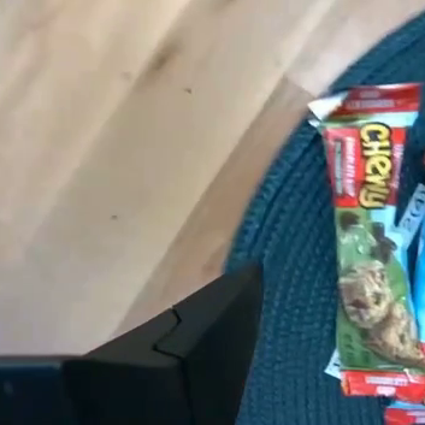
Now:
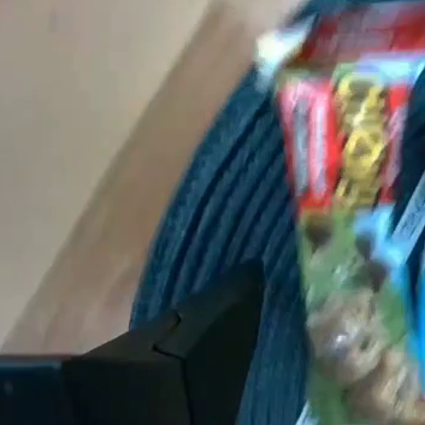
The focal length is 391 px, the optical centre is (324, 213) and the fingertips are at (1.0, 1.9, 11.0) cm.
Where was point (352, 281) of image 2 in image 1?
[369, 256]
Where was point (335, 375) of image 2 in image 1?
[356, 322]
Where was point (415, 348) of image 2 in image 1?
[412, 307]
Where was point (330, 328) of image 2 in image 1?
[353, 288]
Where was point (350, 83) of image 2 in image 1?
[367, 131]
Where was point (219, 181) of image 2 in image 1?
[281, 192]
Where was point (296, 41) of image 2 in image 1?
[333, 105]
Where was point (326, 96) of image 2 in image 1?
[353, 139]
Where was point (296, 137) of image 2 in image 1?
[333, 163]
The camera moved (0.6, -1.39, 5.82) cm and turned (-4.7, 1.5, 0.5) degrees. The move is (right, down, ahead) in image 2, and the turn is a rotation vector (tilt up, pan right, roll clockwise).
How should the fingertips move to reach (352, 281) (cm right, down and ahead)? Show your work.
Same point in image 1: (369, 256)
Lens distortion: small
Corrected for the turn = (369, 256) rotated by (4.7, -1.5, -0.5) degrees = (359, 223)
Shift in y = 223 - 281 = -58 px
Pixels from centre = 223 - 213 = 10 px
Depth = (focal length · move down - pixels from centre · move ahead) / shift = (391 · (-1.39) - 10 · 5.82) / (-58) = (-543.49 - 58.2) / (-58) = -601.69 / (-58) = 10.4 cm
Right of the camera = (x - centre x) · depth / focal length = (352 - 324) · 10.4 / 391 = 0.7 cm
Down from the camera = (y - centre y) · depth / focal length = (281 - 213) · 10.4 / 391 = 1.8 cm
Offset = (right, down, depth) - fingertips = (0.7, 1.8, 10.4) - (1.0, 1.9, 11.0) = (-0.3, -0.1, -0.6) cm
Between the fingers? yes
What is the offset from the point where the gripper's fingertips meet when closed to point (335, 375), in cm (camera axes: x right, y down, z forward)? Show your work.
Same point in image 1: (356, 322)
Lens distortion: small
Corrected for the turn = (356, 322) rotated by (4.7, -1.5, -0.5) degrees = (346, 288)
Shift in y = 288 - 375 = -87 px
Pixels from centre = 288 - 213 = 75 px
Depth = (focal length · move down - pixels from centre · move ahead) / shift = (391 · (-1.39) - 75 · 5.82) / (-87) = (-543.49 - 436.5) / (-87) = -979.99 / (-87) = 11.3 cm
Right of the camera = (x - centre x) · depth / focal length = (335 - 324) · 11.3 / 391 = 0.3 cm
Down from the camera = (y - centre y) · depth / focal length = (375 - 213) · 11.3 / 391 = 4.7 cm
Offset = (right, down, depth) - fingertips = (0.3, 4.7, 11.3) - (1.0, 1.9, 11.0) = (-0.7, 2.8, 0.3) cm
Between the fingers? no
